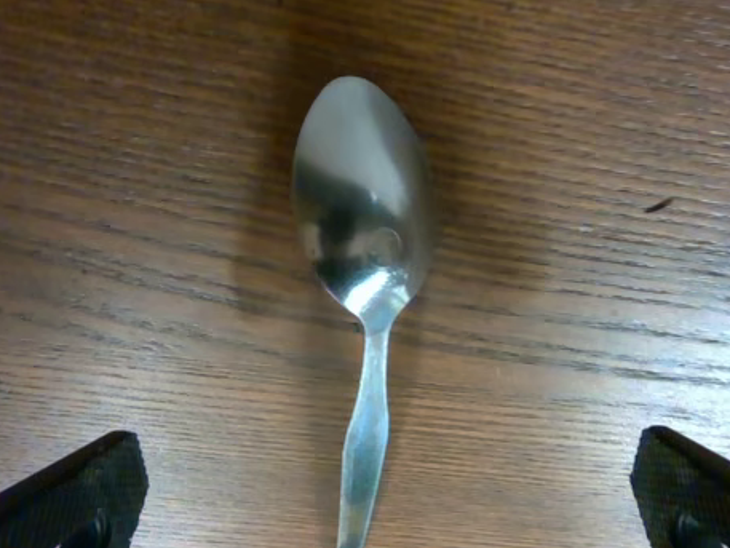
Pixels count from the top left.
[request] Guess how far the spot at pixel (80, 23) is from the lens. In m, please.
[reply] 0.092 metres
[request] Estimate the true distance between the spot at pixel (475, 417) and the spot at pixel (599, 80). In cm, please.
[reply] 7.9 centimetres
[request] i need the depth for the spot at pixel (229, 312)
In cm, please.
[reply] 11.5 centimetres
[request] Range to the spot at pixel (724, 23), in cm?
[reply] 8.6 centimetres
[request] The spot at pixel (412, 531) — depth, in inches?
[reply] 5.6 inches
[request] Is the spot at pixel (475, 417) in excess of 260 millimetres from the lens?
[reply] no
